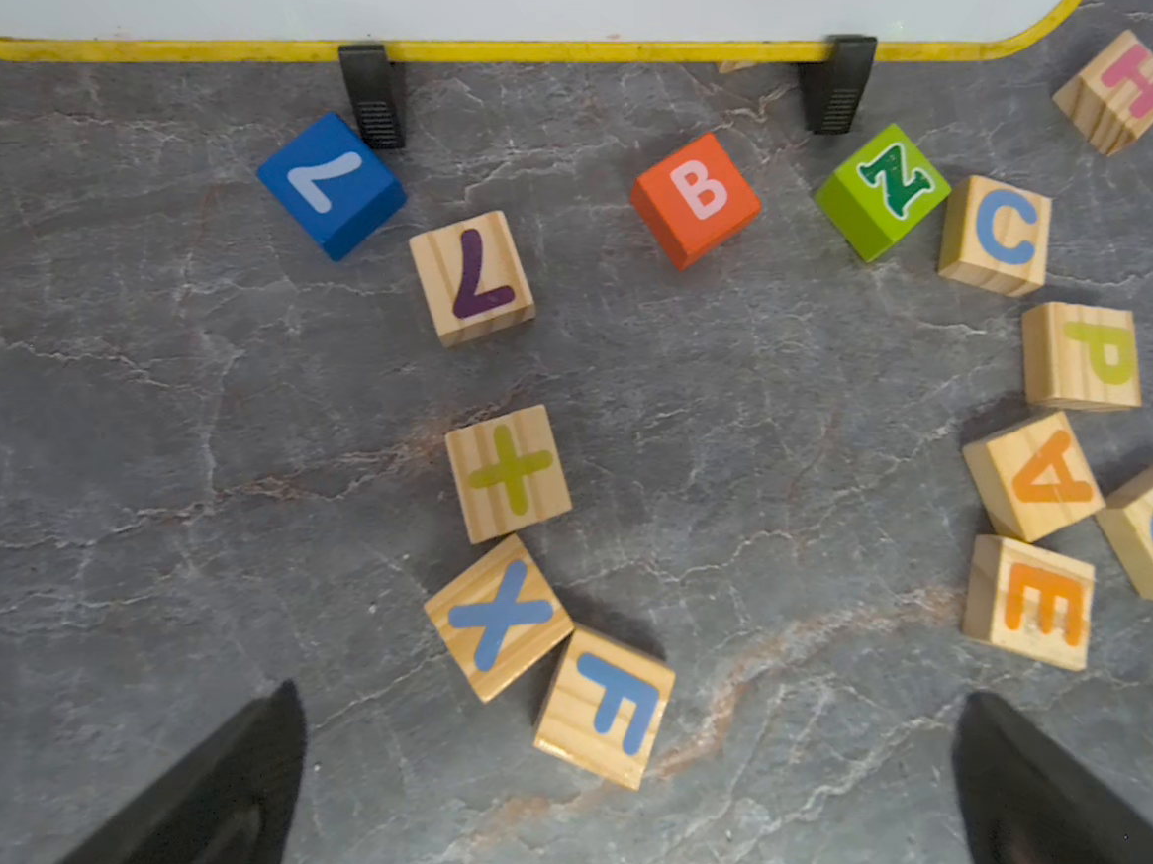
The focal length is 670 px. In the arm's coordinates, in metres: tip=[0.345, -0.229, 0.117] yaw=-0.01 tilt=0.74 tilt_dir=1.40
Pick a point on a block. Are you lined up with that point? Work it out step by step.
Block: pixel (610, 696)
Spot straight below the gripper: (560, 649)
Offset right in the image ≈ 0.013 m
Offset up in the image ≈ -0.011 m
Image right, in the arm's axes = (cos(yaw), sin(yaw)) = (cos(-0.01), sin(-0.01)) = (1.000, -0.010)
Image up, in the arm's axes = (-sin(yaw), cos(yaw)) = (0.010, 1.000)
Move = offset right × image right + offset up × image up = 0.013 × (1.000, -0.010) + (-0.011) × (0.010, 1.000) = (0.013, -0.011) m
Goal = tip + move = (0.345, -0.229) + (0.013, -0.011) = (0.358, -0.240) m
Length of the move = √(0.013² + (-0.011)²) = 0.017 m
Lined up (within 0.02 m)? 0.017 < 0.02, so yes
